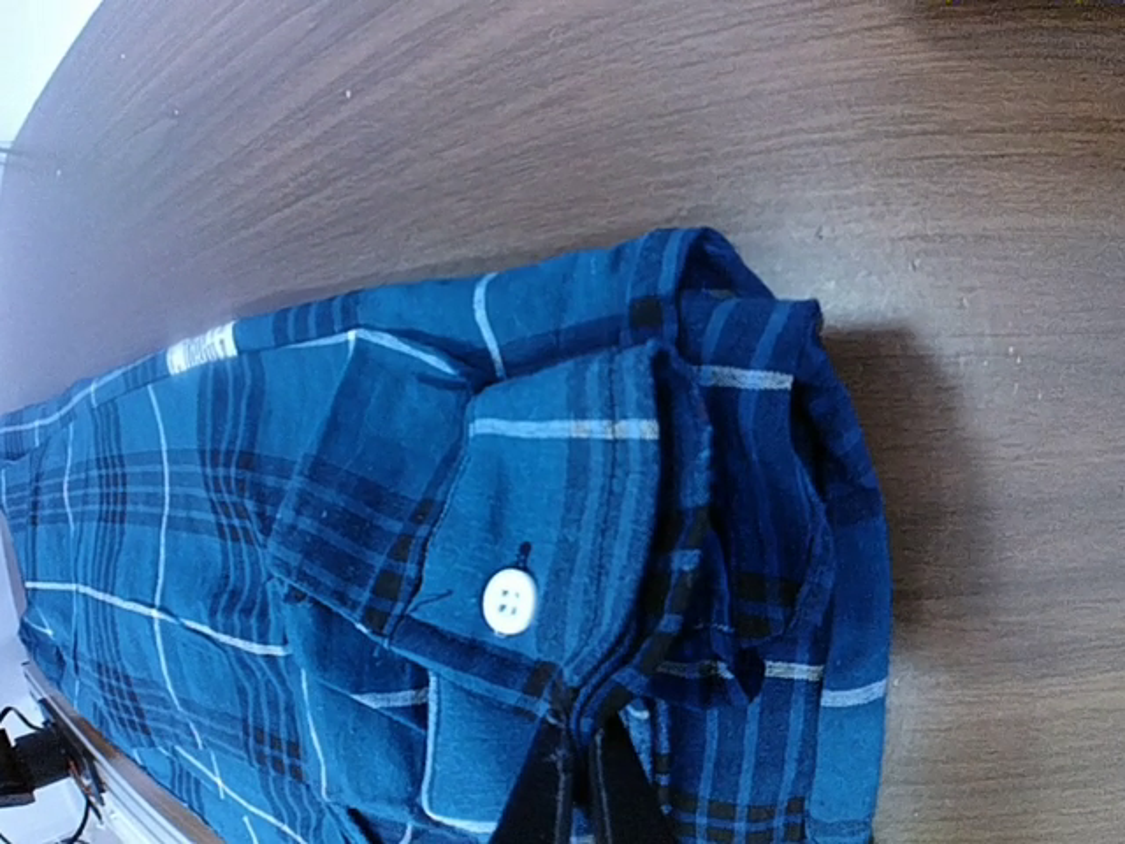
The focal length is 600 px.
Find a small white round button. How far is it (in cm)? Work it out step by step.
Position in the image: (510, 598)
Endpoints: (509, 568), (509, 633)
Span in pixels = 633 - 568 = 65 px
Real span ~ 1.2 cm
Depth = focal length * real span / span in pixels = 600 * 1.2 / 65 = 11.1 cm
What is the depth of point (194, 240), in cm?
21.9
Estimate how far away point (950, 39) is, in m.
0.096
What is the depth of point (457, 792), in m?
0.099
